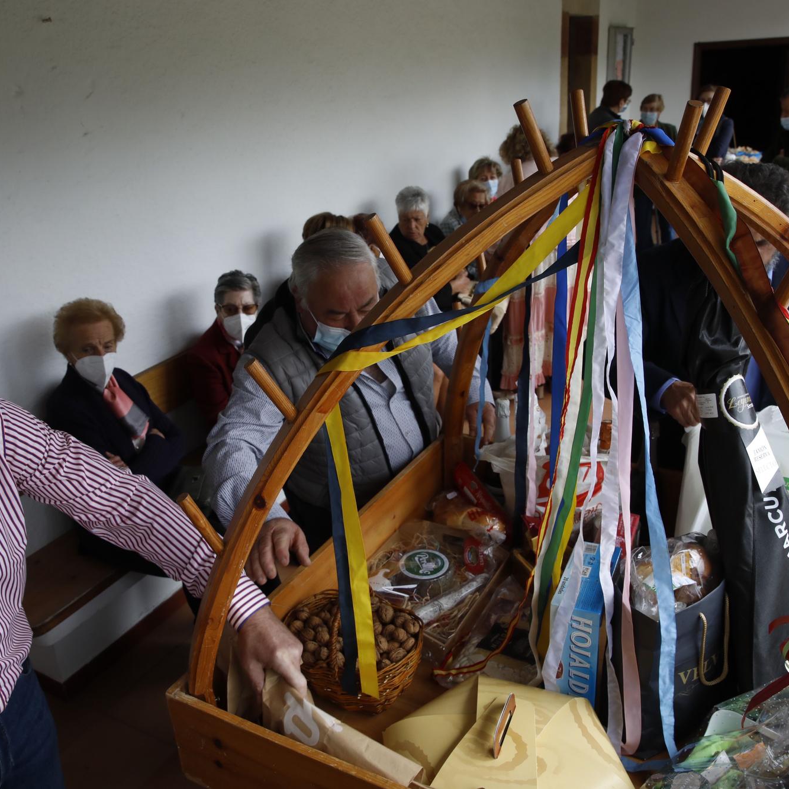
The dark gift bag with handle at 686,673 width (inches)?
7.0 inches.
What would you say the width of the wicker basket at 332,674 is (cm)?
21.3 centimetres.
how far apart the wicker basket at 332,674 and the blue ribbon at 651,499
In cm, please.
54.4 centimetres.
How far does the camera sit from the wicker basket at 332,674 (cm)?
140.0 centimetres.
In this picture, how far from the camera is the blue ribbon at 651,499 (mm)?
1275 millimetres.
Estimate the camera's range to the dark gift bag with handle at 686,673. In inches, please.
51.5 inches.
